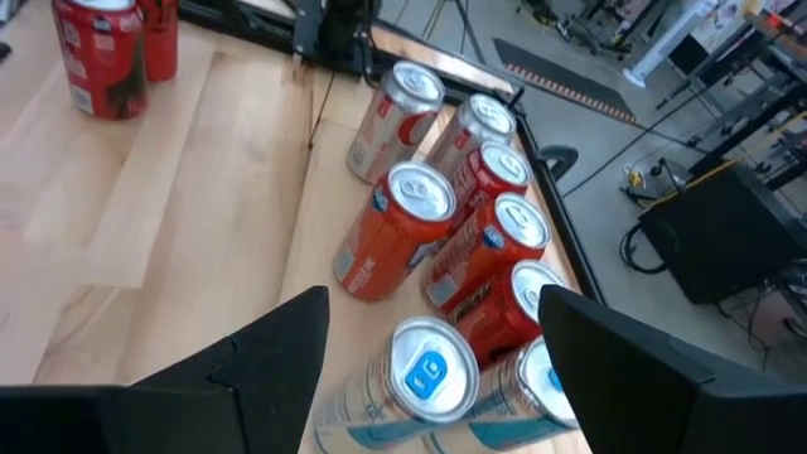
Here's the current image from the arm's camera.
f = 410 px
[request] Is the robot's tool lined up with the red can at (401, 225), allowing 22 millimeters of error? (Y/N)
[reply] N
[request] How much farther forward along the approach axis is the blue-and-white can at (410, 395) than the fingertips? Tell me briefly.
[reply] Roughly 55 millimeters.
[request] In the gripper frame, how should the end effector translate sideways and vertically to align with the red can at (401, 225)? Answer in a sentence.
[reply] It's 10 millimeters left and 41 millimeters down in the gripper's frame.
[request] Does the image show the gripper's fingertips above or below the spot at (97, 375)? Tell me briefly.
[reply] The gripper's fingertips appear above the spot at (97, 375) in the image.
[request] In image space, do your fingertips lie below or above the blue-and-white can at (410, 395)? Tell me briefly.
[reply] The fingertips appear above the blue-and-white can at (410, 395) in the picture.
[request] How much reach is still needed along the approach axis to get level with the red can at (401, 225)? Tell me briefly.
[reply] The red can at (401, 225): 173 millimeters.
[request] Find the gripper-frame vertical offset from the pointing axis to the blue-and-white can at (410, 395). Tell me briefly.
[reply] Looks like 83 millimeters down.
